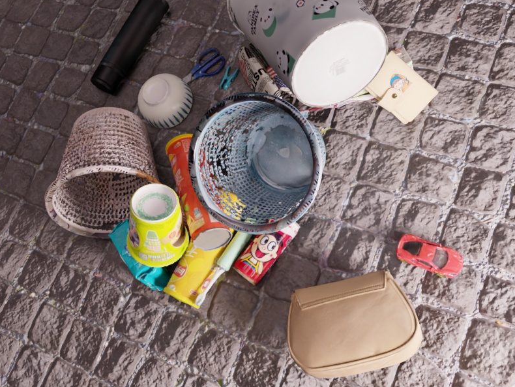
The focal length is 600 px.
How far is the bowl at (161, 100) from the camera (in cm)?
124.9
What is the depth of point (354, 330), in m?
0.902
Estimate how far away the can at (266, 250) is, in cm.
106.4
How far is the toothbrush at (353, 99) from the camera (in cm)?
115.0
